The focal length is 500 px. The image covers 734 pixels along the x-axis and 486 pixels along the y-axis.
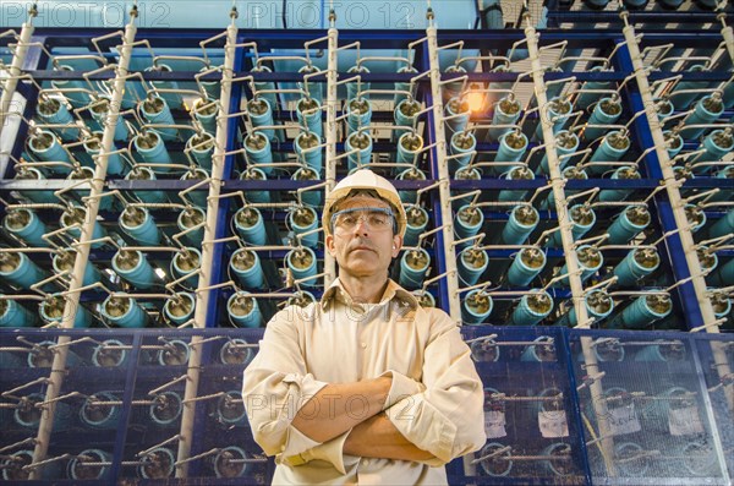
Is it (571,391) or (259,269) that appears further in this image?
(259,269)

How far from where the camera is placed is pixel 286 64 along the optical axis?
149 inches

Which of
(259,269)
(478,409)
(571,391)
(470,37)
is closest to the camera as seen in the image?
(478,409)

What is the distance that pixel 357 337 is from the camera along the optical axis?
127 centimetres

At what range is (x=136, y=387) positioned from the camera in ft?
6.57

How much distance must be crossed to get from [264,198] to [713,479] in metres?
2.83

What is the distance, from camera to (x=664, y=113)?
349 cm

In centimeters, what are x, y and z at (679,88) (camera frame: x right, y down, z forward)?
(232, -114, 374)

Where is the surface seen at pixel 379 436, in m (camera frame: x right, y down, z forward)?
(0.03, 0.42, 1.08)

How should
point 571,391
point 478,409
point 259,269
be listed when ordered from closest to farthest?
point 478,409, point 571,391, point 259,269

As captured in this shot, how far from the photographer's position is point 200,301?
2707mm

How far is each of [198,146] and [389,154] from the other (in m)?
1.74

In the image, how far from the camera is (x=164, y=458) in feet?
6.35

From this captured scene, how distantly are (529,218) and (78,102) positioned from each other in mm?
3347

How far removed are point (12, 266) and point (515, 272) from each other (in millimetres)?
2965

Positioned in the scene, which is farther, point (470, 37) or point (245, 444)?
point (470, 37)

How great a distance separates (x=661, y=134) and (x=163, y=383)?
3.15m

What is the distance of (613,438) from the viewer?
1.89 m

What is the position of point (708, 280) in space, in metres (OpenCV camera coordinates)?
(2.21, 0.25, 3.27)

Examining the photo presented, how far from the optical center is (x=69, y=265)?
3018 millimetres

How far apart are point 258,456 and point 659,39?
13.0 feet

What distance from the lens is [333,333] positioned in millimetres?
1288

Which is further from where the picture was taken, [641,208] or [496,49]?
[496,49]
